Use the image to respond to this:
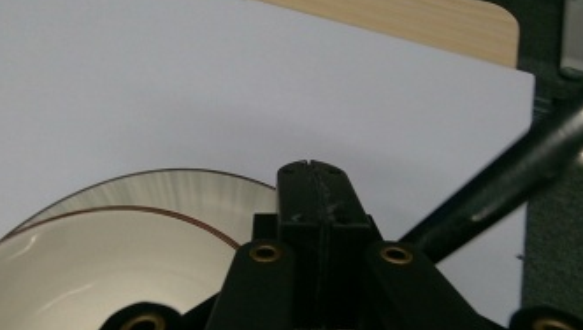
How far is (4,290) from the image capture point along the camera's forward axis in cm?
10.7

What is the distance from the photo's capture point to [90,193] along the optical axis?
16.1cm

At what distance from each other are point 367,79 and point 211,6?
12.5 centimetres

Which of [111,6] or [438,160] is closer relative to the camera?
[438,160]

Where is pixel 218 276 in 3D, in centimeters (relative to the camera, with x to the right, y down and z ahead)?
(-2.2, 3.4, 11.6)

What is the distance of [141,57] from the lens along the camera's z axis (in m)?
0.24

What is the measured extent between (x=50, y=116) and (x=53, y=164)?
34 millimetres

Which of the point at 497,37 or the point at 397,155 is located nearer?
the point at 397,155

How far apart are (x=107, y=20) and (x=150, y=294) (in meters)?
0.21

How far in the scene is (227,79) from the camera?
0.775 feet

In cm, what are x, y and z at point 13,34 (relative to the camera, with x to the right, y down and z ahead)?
(-19.0, -9.0, 24.8)

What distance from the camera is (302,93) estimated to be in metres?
0.23

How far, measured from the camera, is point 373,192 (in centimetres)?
20.3

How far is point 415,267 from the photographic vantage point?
6.7 centimetres

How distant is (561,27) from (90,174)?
64.18 inches

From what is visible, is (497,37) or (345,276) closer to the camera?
(345,276)

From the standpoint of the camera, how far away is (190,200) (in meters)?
0.17
